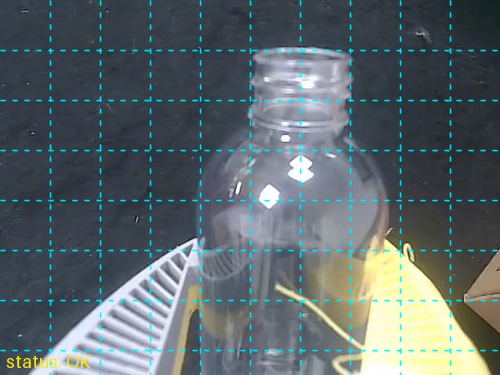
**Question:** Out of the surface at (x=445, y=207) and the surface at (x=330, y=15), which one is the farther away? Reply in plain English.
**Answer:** The surface at (x=330, y=15) is the more distant one.

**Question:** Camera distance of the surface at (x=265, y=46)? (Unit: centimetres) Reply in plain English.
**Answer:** That's 26.1 cm.

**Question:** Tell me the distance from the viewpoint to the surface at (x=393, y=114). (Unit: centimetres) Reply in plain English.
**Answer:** Looks like 24.3 cm.

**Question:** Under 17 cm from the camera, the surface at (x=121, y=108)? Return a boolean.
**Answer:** False

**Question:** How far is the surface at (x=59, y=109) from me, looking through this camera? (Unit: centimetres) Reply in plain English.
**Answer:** Estimated at 24.5 cm.

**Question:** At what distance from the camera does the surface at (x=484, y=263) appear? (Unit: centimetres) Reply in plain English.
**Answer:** Approximately 21.3 cm.

